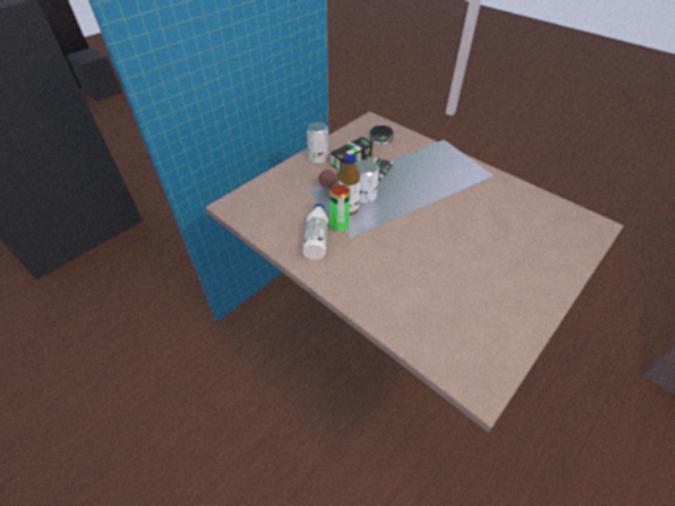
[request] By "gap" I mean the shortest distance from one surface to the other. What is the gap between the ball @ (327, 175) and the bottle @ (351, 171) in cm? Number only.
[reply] 7.0
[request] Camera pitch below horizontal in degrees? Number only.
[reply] 48
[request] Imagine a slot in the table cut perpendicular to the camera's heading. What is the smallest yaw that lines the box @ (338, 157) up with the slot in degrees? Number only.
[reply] 42
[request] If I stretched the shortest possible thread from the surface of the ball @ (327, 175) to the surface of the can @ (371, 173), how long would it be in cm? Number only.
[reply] 5.9
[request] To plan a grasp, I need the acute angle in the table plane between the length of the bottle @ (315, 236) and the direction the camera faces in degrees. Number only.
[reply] 2
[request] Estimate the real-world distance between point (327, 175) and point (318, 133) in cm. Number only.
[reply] 15.0
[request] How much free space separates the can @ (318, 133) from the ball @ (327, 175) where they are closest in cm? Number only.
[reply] 9.2
